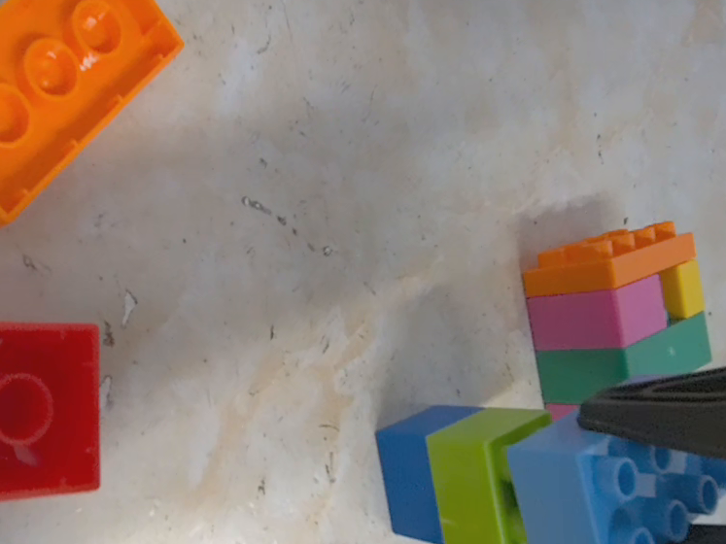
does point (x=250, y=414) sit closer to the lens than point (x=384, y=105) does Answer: yes
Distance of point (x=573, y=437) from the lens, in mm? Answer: 182 millimetres
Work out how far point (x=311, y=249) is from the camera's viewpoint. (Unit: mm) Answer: 196 millimetres
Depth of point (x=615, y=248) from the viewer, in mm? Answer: 264 millimetres
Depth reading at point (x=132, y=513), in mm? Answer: 146 millimetres
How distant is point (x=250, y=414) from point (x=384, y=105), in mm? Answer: 105 millimetres
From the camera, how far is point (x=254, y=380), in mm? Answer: 176 millimetres
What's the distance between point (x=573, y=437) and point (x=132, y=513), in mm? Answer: 109 millimetres
